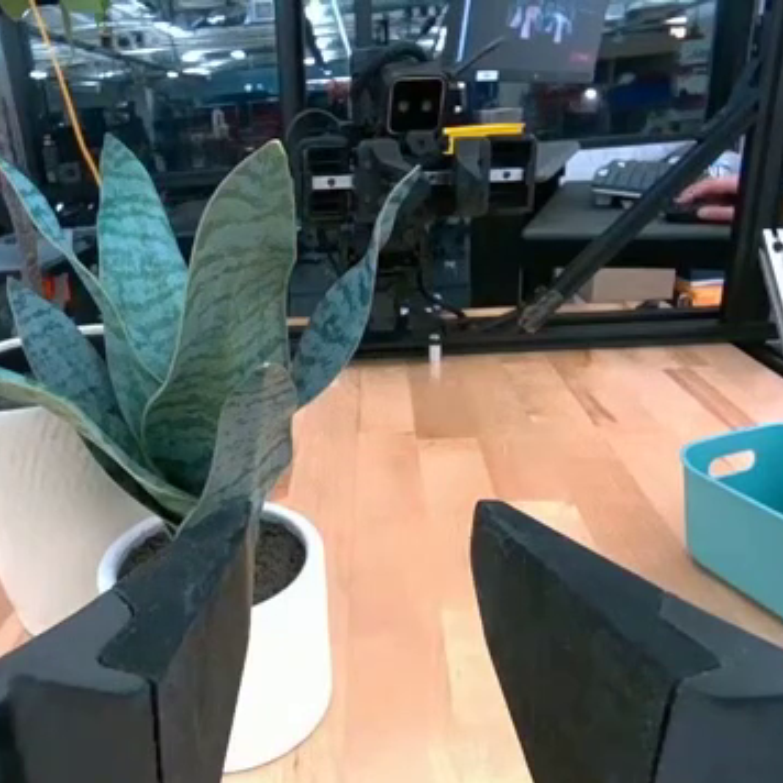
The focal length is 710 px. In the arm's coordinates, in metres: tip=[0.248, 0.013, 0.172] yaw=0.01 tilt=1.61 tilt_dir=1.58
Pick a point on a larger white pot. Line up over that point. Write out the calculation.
Larger white pot: pixel (51, 509)
Spot straight below the gripper: below the picture
Error right in the picture: about -0.126 m
Error up in the picture: about 0.191 m
Picture right, in the arm's axes = (cos(yaw), sin(yaw)) = (cos(0.01), sin(0.01)) = (1.000, 0.010)
Picture up, in the arm's axes = (-sin(yaw), cos(yaw)) = (-0.010, 1.000)
Move = error right * picture right + error up * picture up = -0.126 * (1.000, 0.010) + 0.191 * (-0.010, 1.000) = (-0.128, 0.190) m
Goal = tip + move = (0.248, 0.013) + (-0.128, 0.190) = (0.120, 0.203) m
Distance to move = sqrt((-0.128)^2 + 0.190^2) = 0.229 m
Lined up before the move (within 0.02 m)? 0.229 >= 0.02, so no
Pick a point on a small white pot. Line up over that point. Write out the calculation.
Small white pot: pixel (284, 685)
Spot straight below the gripper: below the picture
Error right in the picture: about -0.023 m
Error up in the picture: about 0.132 m
Picture right, in the arm's axes = (cos(yaw), sin(yaw)) = (cos(0.01), sin(0.01)) = (1.000, 0.010)
Picture up, in the arm's axes = (-sin(yaw), cos(yaw)) = (-0.010, 1.000)
Move = error right * picture right + error up * picture up = -0.023 * (1.000, 0.010) + 0.132 * (-0.010, 1.000) = (-0.024, 0.132) m
Goal = tip + move = (0.248, 0.013) + (-0.024, 0.132) = (0.224, 0.145) m
Distance to move = sqrt((-0.024)^2 + 0.132^2) = 0.134 m
Lined up before the move (within 0.02 m)? 0.134 >= 0.02, so no
